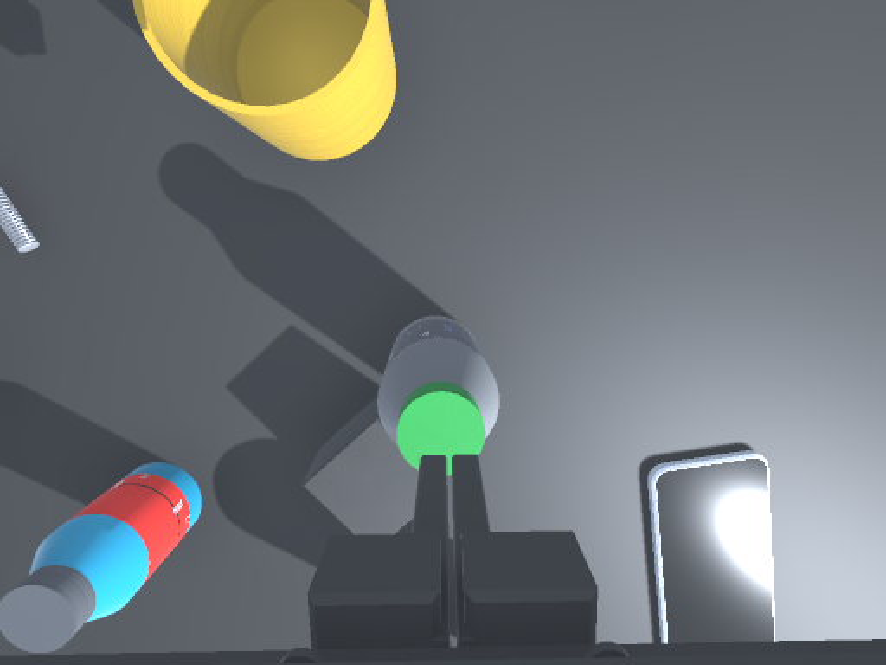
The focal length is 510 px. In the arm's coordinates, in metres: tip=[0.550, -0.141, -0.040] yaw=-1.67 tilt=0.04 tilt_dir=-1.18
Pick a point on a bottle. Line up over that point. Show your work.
Bottle: pixel (436, 397)
Going straight down, the gripper lands at: (442, 411)
Offset right in the picture ≈ -0.002 m
Offset up in the picture ≈ 0.005 m
Picture right, in the arm's axes = (cos(yaw), sin(yaw)) = (cos(-1.67), sin(-1.67)) = (-0.099, -0.995)
Picture up, in the arm's axes = (-sin(yaw), cos(yaw)) = (0.995, -0.099)
Move = offset right * picture right + offset up * picture up = -0.002 * (-0.099, -0.995) + 0.005 * (0.995, -0.099) = (0.005, 0.001) m
Goal = tip + move = (0.550, -0.141) + (0.005, 0.001) = (0.555, -0.140) m
Length of the move = sqrt(0.005^2 + 0.001^2) = 0.005 m
Lined up before moving (within 0.02 m)? 0.005 < 0.02, so yes
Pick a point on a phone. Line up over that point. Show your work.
Phone: pixel (713, 548)
Going straight down, the gripper lands at: (442, 411)
Offset right in the picture ≈ 0.161 m
Offset up in the picture ≈ -0.126 m
Picture right, in the arm's axes = (cos(yaw), sin(yaw)) = (cos(-1.67), sin(-1.67)) = (-0.099, -0.995)
Picture up, in the arm's axes = (-sin(yaw), cos(yaw)) = (0.995, -0.099)
Move = offset right * picture right + offset up * picture up = 0.161 * (-0.099, -0.995) + (-0.126) * (0.995, -0.099) = (-0.141, -0.148) m
Goal = tip + move = (0.550, -0.141) + (-0.141, -0.148) = (0.409, -0.289) m
Length of the move = sqrt((-0.141)^2 + (-0.148)^2) = 0.204 m
Lined up before moving (within 0.02 m)? 0.204 >= 0.02, so no
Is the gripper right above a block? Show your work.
Block: pixel (364, 477)
Going straight down, the gripper lands at: (442, 411)
Offset right in the picture ≈ -0.038 m
Offset up in the picture ≈ -0.053 m
Picture right, in the arm's axes = (cos(yaw), sin(yaw)) = (cos(-1.67), sin(-1.67)) = (-0.099, -0.995)
Picture up, in the arm's axes = (-sin(yaw), cos(yaw)) = (0.995, -0.099)
Move = offset right * picture right + offset up * picture up = -0.038 * (-0.099, -0.995) + (-0.053) * (0.995, -0.099) = (-0.049, 0.043) m
Goal = tip + move = (0.550, -0.141) + (-0.049, 0.043) = (0.501, -0.098) m
Length of the move = sqrt((-0.049)^2 + 0.043^2) = 0.065 m
Lined up (within 0.02 m)? 0.065 >= 0.02, so no
